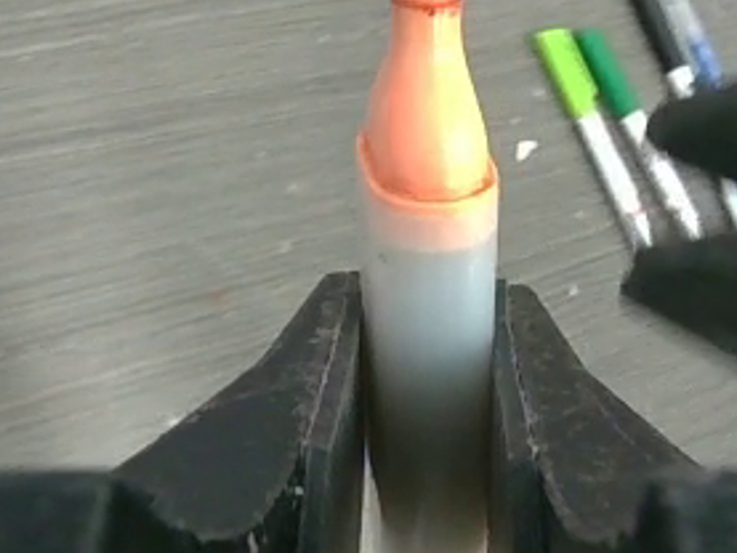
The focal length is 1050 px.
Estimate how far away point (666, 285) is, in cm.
17.0
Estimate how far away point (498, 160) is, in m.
0.43
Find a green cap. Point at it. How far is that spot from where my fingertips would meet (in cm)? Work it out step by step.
Where the fingertips would meet: pixel (418, 301), depth: about 14.9 cm
Green cap: pixel (554, 43), depth: about 45.2 cm
Ahead = object depth - fingertip depth = 45.2 - 14.9 = 30.3 cm
Right of the fingertips: about 5.5 cm
Down from the fingertips: about -7.7 cm
Distance = sqrt(ahead^2 + right^2 + down^2) = sqrt(30.3^2 + 5.5^2 + (-7.7)^2) = 31.7 cm
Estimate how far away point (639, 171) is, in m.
0.47
